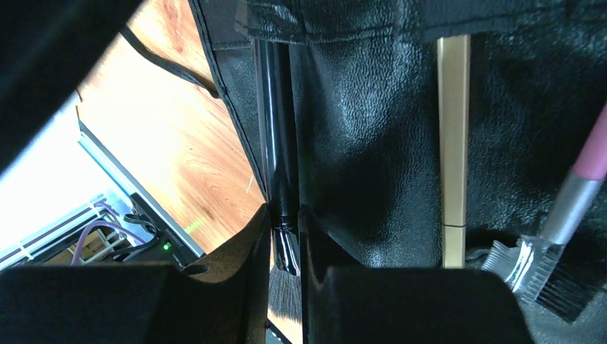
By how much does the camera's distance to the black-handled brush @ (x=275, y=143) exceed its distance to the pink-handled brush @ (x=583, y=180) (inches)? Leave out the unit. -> 2
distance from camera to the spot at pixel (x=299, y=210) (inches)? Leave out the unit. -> 5
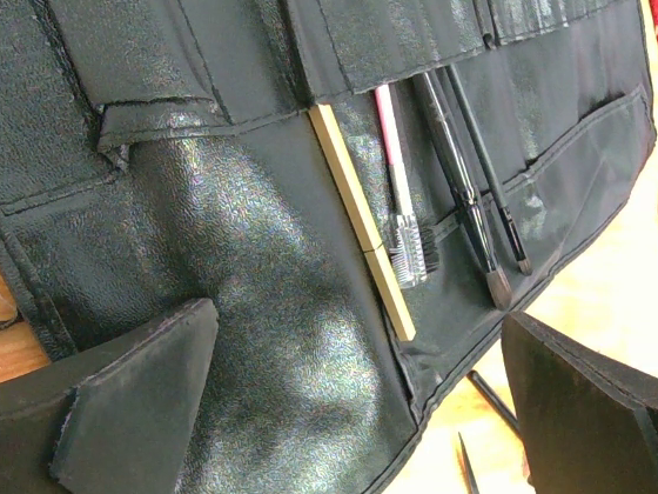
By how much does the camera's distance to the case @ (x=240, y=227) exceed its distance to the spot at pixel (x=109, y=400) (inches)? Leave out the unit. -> 3
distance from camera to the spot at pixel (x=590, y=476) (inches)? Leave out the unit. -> 3
